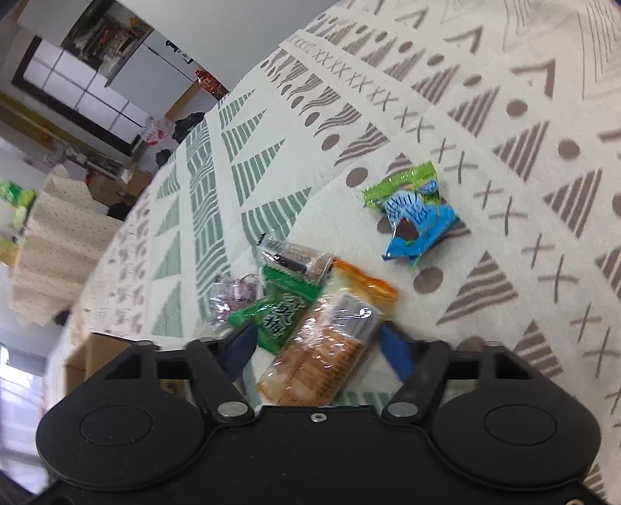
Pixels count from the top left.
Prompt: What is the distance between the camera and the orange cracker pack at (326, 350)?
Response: 12.4 cm, roughly.

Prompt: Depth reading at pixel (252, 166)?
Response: 27.8 cm or so.

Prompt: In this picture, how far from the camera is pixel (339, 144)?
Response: 21.7 cm, roughly.

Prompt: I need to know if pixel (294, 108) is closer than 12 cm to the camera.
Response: No

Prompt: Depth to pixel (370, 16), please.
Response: I'd estimate 25.9 cm.

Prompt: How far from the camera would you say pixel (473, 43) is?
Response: Approximately 16.7 cm.

